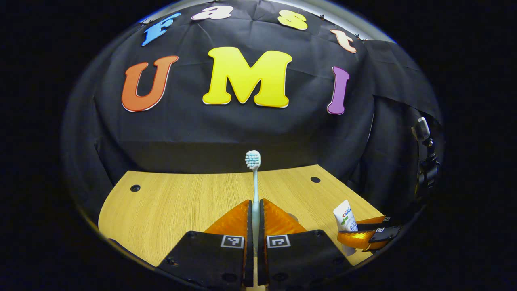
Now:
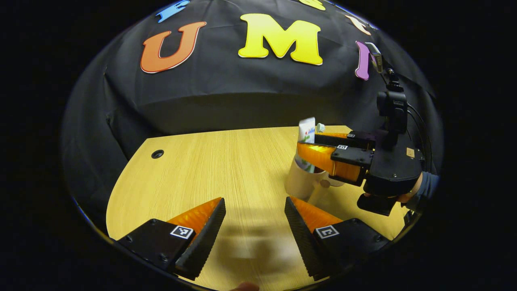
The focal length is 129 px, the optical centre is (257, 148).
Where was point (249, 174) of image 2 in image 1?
[203, 219]
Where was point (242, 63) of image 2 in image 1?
[206, 110]
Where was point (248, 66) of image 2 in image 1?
[211, 115]
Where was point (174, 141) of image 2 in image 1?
[149, 178]
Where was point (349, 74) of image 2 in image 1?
[320, 112]
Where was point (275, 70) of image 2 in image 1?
[237, 118]
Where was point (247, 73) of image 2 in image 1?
[210, 122]
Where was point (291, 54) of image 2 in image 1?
[255, 98]
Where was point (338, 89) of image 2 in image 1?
[306, 130]
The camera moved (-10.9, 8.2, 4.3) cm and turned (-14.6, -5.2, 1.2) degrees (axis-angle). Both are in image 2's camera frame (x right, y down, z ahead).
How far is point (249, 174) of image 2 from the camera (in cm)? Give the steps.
Match in image 1: (203, 219)
Lens distortion: too large to triangulate
Estimated depth ≈ 34.9 cm
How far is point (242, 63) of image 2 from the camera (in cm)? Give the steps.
Match in image 1: (206, 110)
Lens distortion: too large to triangulate
Estimated depth ≈ 37.4 cm
